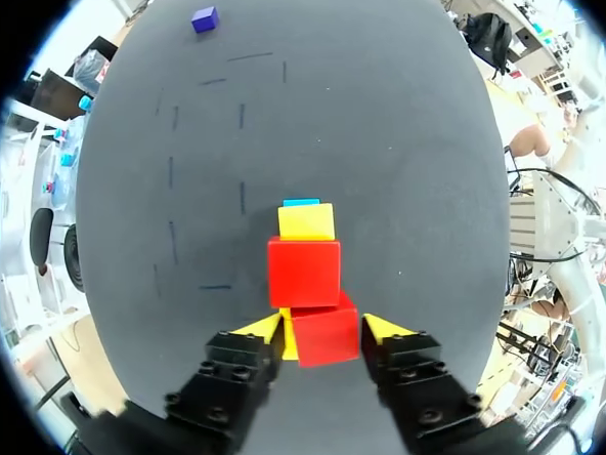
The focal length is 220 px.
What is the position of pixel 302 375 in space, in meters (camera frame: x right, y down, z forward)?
(-0.004, 0.174, 0.212)

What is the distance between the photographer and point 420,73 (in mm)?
210

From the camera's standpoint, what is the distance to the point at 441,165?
21.3 cm

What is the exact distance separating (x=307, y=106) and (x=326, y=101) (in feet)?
0.069

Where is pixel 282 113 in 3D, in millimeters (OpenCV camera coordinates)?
(-24, -120, 204)

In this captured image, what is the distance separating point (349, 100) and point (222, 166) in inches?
6.04

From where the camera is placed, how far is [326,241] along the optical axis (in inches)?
3.62

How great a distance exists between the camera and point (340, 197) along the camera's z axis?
20.9 centimetres

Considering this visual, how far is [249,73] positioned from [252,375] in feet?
0.904

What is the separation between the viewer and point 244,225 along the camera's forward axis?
20.6 centimetres

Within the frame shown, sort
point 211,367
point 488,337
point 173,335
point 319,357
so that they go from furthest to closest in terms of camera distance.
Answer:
1. point 488,337
2. point 173,335
3. point 319,357
4. point 211,367

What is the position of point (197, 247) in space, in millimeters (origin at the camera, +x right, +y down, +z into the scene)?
(-110, 20, 204)

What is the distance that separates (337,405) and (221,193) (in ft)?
0.983

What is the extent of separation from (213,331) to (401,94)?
35.6 centimetres

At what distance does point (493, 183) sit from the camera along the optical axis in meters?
0.217

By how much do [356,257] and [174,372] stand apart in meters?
0.284

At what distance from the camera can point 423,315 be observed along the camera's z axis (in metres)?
0.216

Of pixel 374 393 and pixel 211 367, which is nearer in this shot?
pixel 211 367

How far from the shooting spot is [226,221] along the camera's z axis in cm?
20.5

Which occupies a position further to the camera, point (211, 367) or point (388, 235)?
point (388, 235)

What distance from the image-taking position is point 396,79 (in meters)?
0.208

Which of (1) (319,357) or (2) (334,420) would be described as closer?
(1) (319,357)

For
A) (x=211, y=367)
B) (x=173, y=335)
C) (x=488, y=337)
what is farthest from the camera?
(x=488, y=337)
